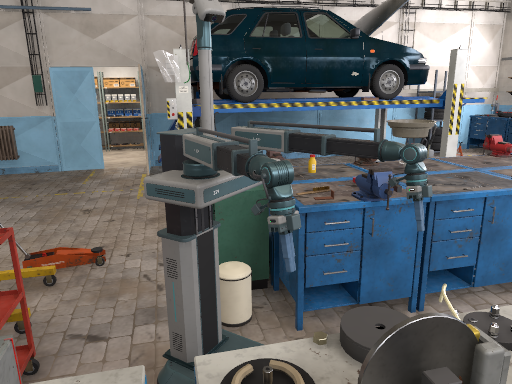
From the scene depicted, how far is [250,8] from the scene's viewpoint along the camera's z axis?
18.413 feet

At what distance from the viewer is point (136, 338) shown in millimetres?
2482

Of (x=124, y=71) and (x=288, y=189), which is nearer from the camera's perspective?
(x=288, y=189)

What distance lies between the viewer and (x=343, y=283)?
280.9 cm

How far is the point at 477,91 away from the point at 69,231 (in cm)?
955.6

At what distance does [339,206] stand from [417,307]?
40.80 inches

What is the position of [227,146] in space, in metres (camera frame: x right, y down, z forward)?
(-0.088, -0.140, 1.201)

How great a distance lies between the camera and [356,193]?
2.536m

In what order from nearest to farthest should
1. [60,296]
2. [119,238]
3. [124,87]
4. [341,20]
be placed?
1. [60,296]
2. [119,238]
3. [341,20]
4. [124,87]

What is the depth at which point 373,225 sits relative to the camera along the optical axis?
2431 mm

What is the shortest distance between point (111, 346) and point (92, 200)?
3.695 metres

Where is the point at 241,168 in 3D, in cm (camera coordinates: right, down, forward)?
(-4.0, -6.6, 108.5)

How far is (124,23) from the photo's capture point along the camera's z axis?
7.460m

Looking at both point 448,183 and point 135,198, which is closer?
point 448,183

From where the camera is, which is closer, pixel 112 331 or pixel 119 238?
pixel 112 331

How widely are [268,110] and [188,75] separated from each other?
4.201ft

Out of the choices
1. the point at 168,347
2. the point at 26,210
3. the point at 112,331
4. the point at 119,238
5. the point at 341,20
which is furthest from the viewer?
the point at 341,20

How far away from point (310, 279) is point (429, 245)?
2.801 ft

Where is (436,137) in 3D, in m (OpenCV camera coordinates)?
(4.128, -1.246, 8.899)

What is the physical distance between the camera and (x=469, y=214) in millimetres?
2637

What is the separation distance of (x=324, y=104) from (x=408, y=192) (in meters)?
4.870

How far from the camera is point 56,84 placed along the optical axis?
291.52 inches

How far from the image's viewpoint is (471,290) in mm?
3011
